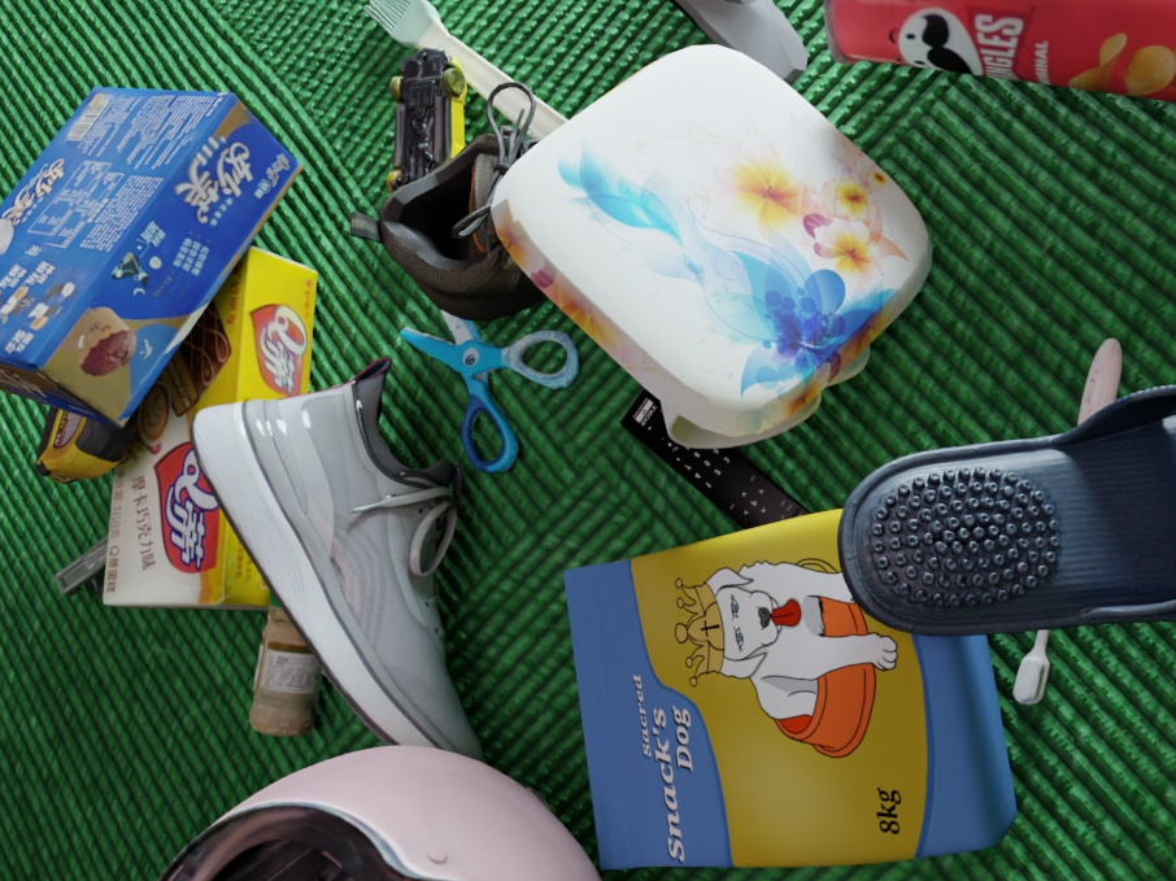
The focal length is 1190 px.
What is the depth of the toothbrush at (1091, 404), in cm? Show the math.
Edges: (1112, 339), (1024, 704)
True size parallel to the image plane ~ 18.0 cm
Size in the image = sqrt((1112 - 1024)**2 + (704 - 339)**2) = 375 px
Distance = focal length * true size / size in the image = 1190 * 18.0 / 375 = 57.1 cm
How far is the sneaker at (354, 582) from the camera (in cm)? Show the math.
Edges: (255, 402), (479, 758)
True size parallel to the image plane ~ 24.6 cm
Size in the image = sqrt((479 - 255)**2 + (758 - 402)**2) = 421 px
Distance = focal length * true size / size in the image = 1190 * 24.6 / 421 = 69.5 cm
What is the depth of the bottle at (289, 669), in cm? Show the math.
Edges: (277, 600), (255, 731)
True size parallel to the image plane ~ 8.3 cm
Size in the image = sqrt((277 - 255)**2 + (731 - 600)**2) = 133 px
Distance = focal length * true size / size in the image = 1190 * 8.3 / 133 = 74.3 cm
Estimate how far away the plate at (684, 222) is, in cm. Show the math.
Edges: (598, 99), (853, 377)
True size parallel to the image plane ~ 18.7 cm
Size in the image = sqrt((853 - 598)**2 + (377 - 99)**2) = 377 px
Distance = focal length * true size / size in the image = 1190 * 18.7 / 377 = 59.0 cm
